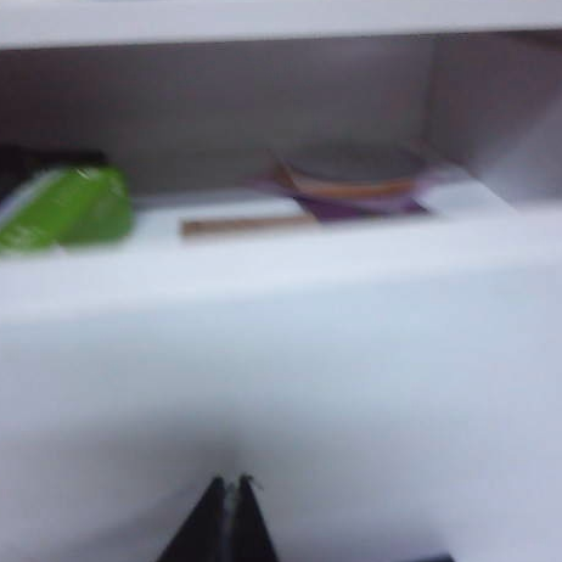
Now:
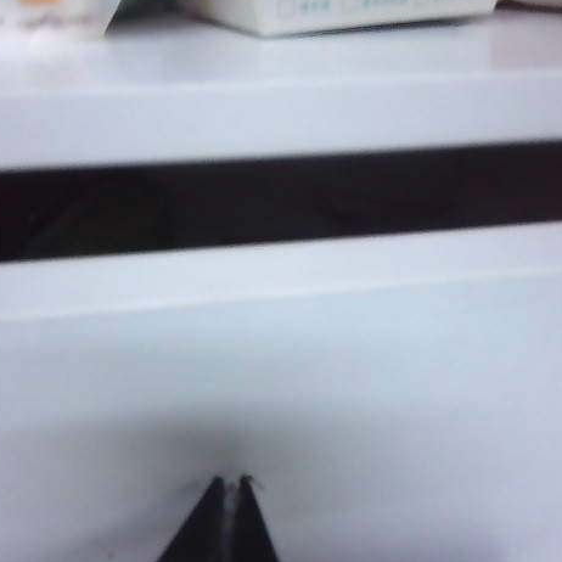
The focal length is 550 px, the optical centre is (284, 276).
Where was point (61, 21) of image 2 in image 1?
out of view
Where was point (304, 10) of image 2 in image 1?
out of view
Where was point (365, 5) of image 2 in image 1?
out of view
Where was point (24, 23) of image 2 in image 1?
out of view
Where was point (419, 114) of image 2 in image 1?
[252, 20]
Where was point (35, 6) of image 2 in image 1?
out of view
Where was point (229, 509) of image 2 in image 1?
on the gripper
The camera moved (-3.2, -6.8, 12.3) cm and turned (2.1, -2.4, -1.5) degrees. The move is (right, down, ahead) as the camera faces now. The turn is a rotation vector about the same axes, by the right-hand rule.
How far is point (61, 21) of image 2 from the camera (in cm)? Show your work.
In image 1: out of view, so can't triangulate
Estimated depth ≈ 17.6 cm
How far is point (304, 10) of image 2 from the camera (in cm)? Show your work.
In image 1: out of view, so can't triangulate
Estimated depth ≈ 18.9 cm
